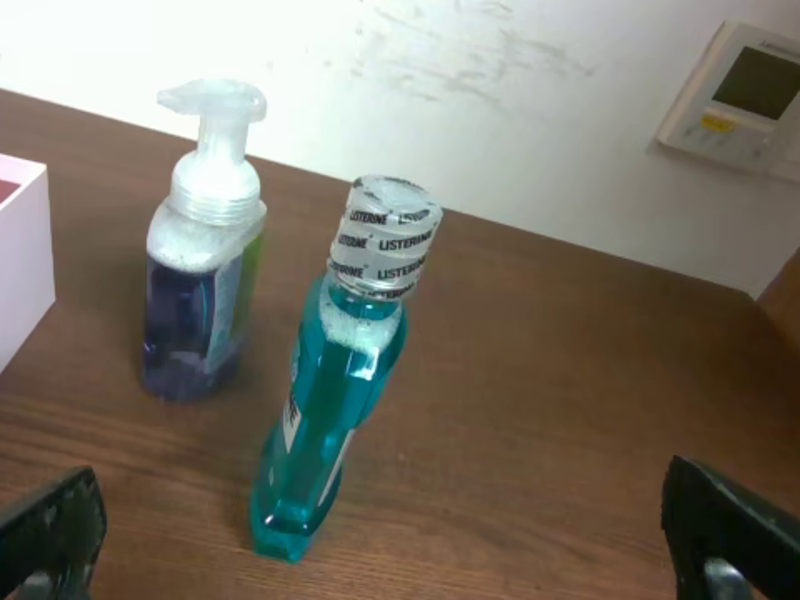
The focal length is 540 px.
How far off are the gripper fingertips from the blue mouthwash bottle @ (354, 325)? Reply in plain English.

Approximately 0.094 metres.

